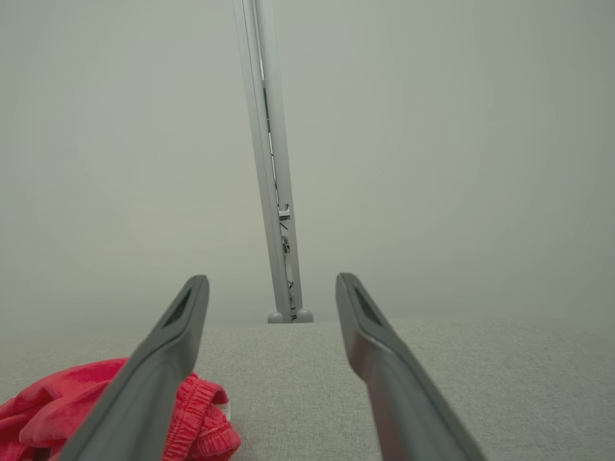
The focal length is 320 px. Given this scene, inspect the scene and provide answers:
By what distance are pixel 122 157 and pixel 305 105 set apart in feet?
1.329

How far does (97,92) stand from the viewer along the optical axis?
621 mm

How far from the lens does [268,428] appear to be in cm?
26.3

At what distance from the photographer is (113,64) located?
2.004 ft

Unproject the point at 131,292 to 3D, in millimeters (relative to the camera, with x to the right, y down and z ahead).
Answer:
(-437, 152, 722)

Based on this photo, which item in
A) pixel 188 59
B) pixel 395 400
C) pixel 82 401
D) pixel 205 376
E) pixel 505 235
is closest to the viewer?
pixel 395 400

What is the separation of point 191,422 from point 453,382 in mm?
258

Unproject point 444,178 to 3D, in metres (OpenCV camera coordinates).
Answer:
(0.272, -0.103, 0.674)

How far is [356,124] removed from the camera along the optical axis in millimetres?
652

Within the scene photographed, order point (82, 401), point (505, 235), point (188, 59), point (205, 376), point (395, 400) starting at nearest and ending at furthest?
point (395, 400)
point (82, 401)
point (205, 376)
point (188, 59)
point (505, 235)

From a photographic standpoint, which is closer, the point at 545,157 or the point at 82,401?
the point at 82,401

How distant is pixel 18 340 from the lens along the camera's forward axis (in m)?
0.465

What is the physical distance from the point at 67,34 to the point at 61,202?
0.351 metres

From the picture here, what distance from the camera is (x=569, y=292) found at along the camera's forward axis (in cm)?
72.6

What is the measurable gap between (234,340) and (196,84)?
19.90 inches

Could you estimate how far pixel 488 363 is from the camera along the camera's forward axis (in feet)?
1.149

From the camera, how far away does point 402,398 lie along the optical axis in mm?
67

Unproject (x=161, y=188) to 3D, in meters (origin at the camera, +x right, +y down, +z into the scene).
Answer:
(-0.322, -0.094, 0.669)

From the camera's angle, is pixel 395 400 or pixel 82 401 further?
pixel 82 401

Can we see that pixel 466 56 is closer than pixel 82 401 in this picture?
No

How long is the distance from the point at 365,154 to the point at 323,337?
39.6 cm

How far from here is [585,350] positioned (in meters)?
0.372

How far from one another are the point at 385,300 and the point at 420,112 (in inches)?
15.63
